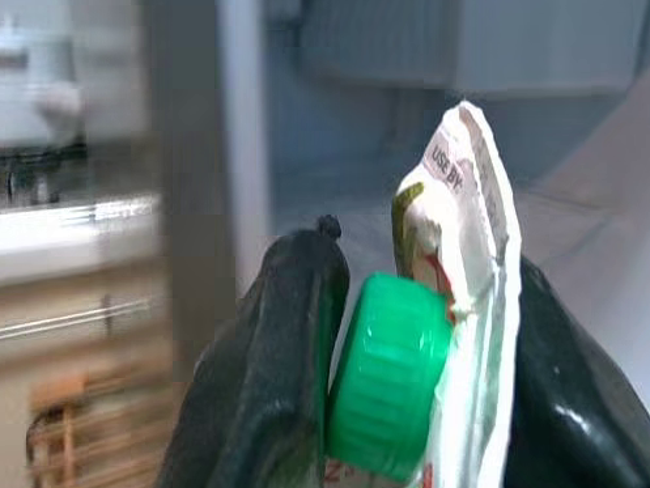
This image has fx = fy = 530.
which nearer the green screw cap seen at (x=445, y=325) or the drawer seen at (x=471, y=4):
the green screw cap
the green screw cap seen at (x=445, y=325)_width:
1.4 cm
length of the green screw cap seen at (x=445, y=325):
2.7 cm
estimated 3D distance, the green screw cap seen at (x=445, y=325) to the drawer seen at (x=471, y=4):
28.4 cm
